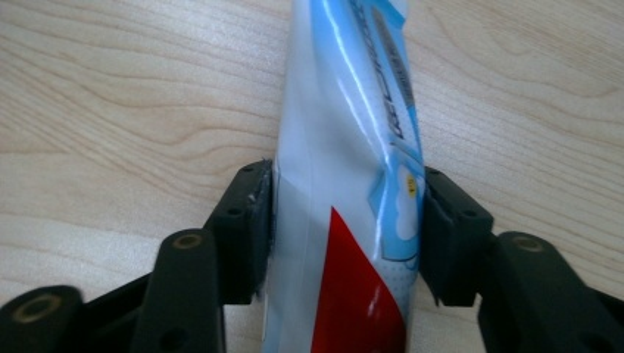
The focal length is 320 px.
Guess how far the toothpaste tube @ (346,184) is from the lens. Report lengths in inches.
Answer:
Estimated at 2.6 in.
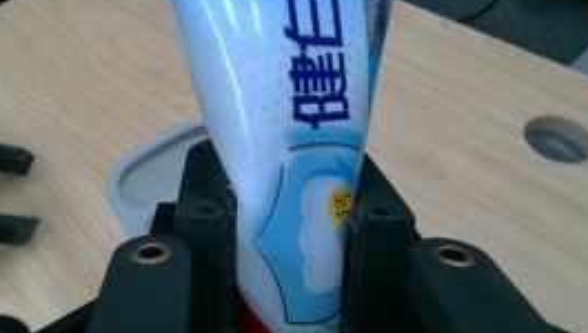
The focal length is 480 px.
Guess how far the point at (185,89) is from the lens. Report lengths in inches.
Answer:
Estimated at 16.8 in.
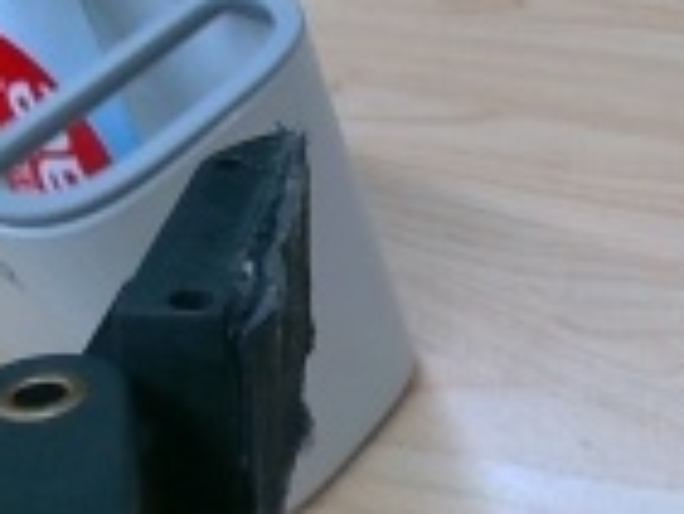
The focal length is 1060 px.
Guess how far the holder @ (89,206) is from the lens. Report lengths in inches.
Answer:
Estimated at 7.4 in.
